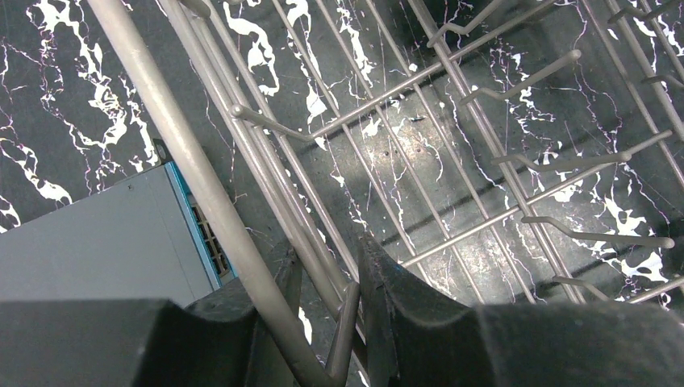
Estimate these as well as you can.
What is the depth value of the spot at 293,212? 124 millimetres
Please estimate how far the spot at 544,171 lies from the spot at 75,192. 386 millimetres
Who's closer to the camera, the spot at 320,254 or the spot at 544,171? The spot at 320,254
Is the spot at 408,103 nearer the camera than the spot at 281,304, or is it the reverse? The spot at 281,304
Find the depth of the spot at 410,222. 273 millimetres
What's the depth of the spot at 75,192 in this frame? 302 millimetres
